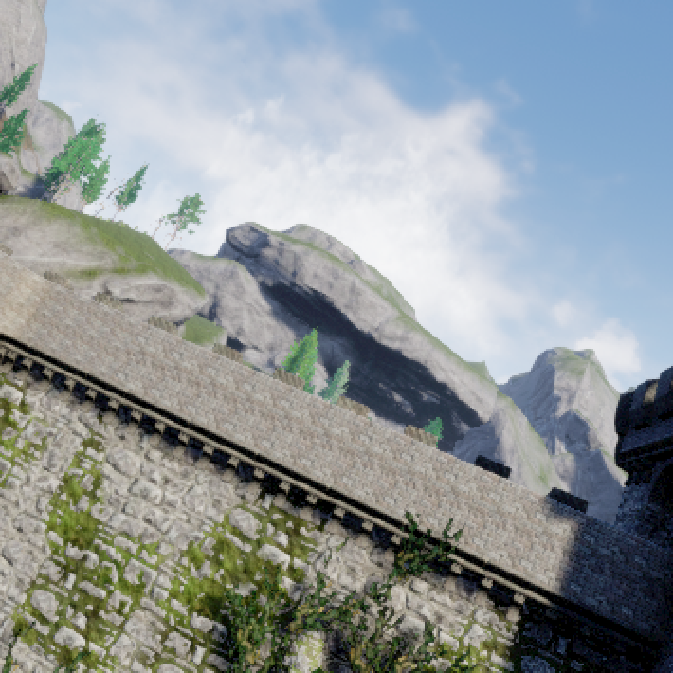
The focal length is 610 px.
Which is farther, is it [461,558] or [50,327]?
[50,327]

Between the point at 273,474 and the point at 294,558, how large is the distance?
2713 millimetres

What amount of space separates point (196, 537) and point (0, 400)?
9.26 metres

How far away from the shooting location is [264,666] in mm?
19484

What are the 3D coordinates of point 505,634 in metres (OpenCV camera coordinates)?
(5.09, 8.93, 19.34)

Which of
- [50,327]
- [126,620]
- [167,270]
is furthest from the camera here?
[167,270]

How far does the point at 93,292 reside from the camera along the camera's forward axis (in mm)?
60513

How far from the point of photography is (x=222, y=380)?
21.9 m

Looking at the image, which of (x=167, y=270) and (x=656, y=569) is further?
(x=167, y=270)

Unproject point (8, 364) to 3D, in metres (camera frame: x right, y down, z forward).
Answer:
(-12.61, 0.99, 23.22)

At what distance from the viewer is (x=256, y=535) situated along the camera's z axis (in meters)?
20.8

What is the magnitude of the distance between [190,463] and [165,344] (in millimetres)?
4414

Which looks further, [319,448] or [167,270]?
[167,270]

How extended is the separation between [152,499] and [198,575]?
297 cm

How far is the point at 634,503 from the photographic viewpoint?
24.6 meters

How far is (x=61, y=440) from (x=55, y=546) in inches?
141

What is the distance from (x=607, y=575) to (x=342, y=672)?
8.57m

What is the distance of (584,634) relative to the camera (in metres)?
18.8

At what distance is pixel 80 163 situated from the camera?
245 feet

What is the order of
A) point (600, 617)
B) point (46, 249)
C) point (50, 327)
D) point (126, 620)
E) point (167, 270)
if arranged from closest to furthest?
1. point (600, 617)
2. point (126, 620)
3. point (50, 327)
4. point (46, 249)
5. point (167, 270)

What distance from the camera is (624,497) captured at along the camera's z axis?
1020 inches

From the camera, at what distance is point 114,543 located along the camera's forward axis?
21.1 m

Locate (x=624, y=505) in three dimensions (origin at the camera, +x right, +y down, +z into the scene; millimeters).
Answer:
(11718, 6746, 25607)
